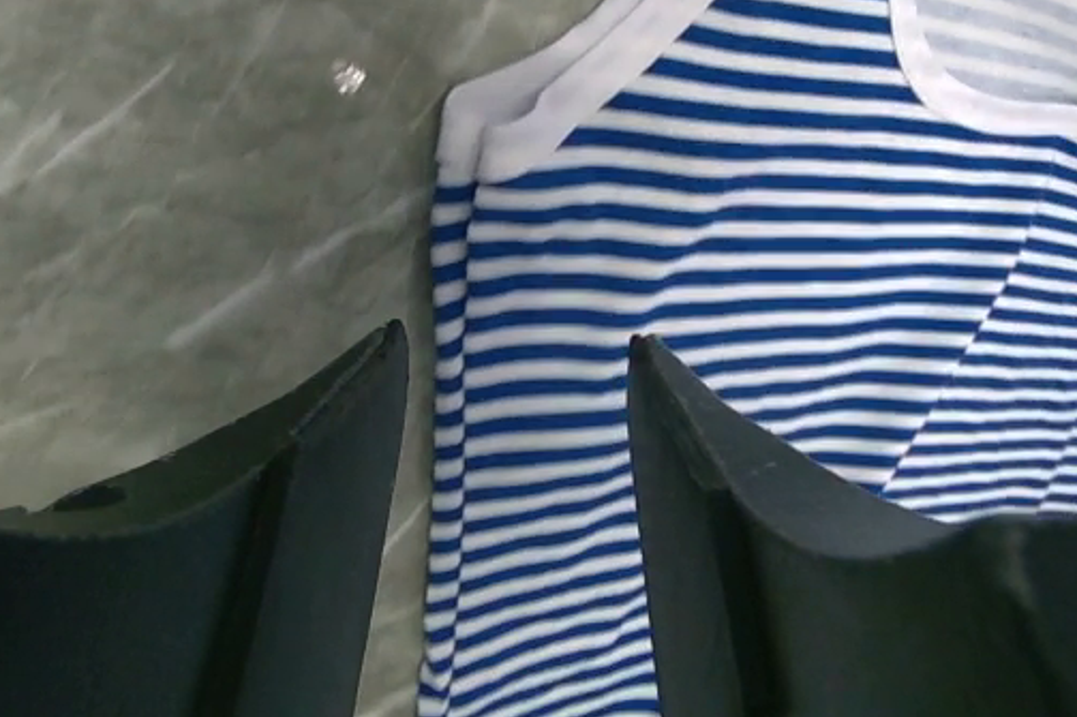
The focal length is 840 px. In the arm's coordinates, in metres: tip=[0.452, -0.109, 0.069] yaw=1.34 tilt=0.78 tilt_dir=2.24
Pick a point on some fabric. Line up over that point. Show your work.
Fabric: pixel (883, 144)
Going straight down, the gripper lands at: (404, 268)
Offset right in the image ≈ 0.155 m
Offset up in the image ≈ 0.017 m
Image right, in the arm's axes = (cos(yaw), sin(yaw)) = (cos(1.34), sin(1.34)) = (0.229, 0.973)
Image up, in the arm's axes = (-sin(yaw), cos(yaw)) = (-0.973, 0.229)
Move = offset right × image right + offset up × image up = 0.155 × (0.229, 0.973) + 0.017 × (-0.973, 0.229) = (0.019, 0.155) m
New position = tip + move = (0.452, -0.109) + (0.019, 0.155) = (0.471, 0.046) m
Length of the move = √(0.019² + 0.155²) = 0.156 m
Lined up to begin with (within 0.02 m)? 0.156 ≥ 0.02, so no
